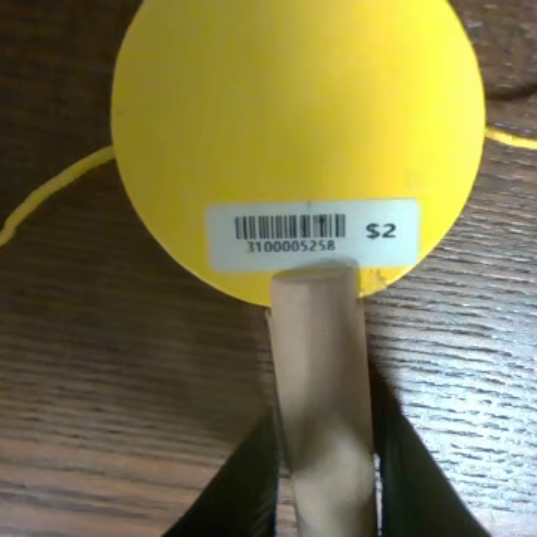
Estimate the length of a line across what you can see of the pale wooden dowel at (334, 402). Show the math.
Physical size ~ 1.4 cm
Edge pixels: (281, 407), (369, 400)
Size in the image = sqrt((369 - 281)**2 + (407 - 400)**2) = 88 px
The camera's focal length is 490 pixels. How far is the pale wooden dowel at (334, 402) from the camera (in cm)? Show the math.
Depth = focal length * physical size / size in the image = 490 * 1.4 / 88 = 7.8 cm
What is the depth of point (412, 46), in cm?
6.2
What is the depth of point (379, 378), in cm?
9.1
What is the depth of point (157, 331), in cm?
8.7
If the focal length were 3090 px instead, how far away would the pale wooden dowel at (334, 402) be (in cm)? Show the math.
Depth = focal length * physical size / size in the image = 3090 * 1.4 / 88 = 49.2 cm
